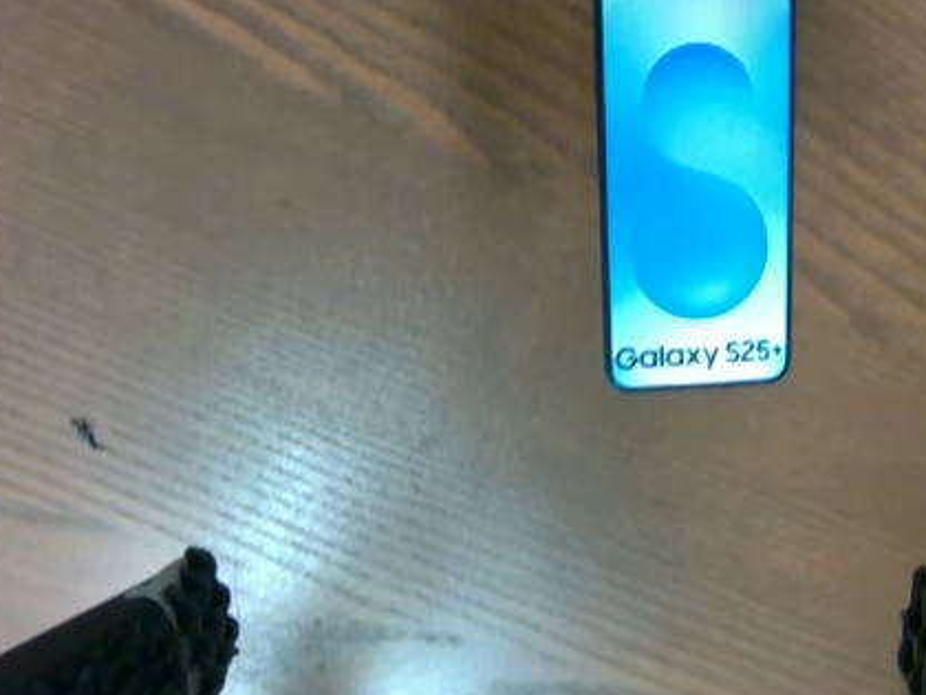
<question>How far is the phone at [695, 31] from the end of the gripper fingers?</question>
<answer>about 23.3 cm</answer>
